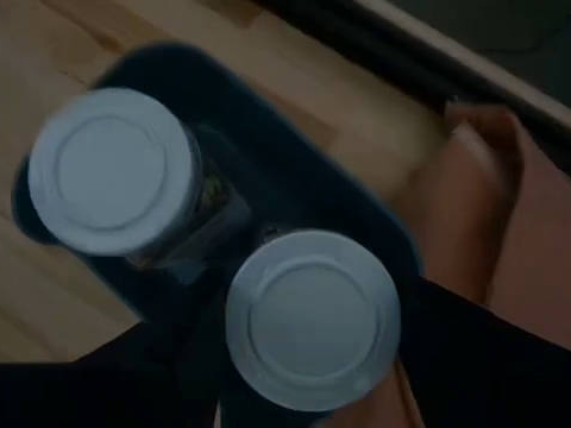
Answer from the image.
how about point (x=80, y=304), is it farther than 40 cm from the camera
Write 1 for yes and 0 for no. 0
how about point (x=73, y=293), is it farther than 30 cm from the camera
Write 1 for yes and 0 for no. 0
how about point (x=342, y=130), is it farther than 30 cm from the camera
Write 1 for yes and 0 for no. 0
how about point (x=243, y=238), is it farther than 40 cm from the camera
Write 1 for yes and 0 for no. 0
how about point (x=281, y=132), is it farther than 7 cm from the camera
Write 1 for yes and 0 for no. 1
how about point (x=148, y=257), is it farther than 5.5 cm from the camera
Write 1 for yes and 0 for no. 1
